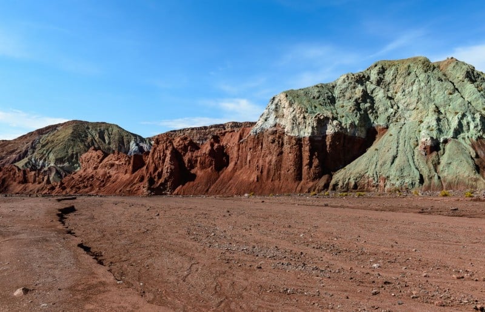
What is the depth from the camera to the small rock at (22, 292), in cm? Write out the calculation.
Edges: (13, 293), (29, 289)
Real span across the view ≈ 38.3 cm
Span in the image = sqrt((29 - 13)^2 + (293 - 289)^2) = 16 px
Focal length ≈ 350 px
Depth = focal length * real span / span in the image = 350 * 38.3 / 16 = 837.8 cm
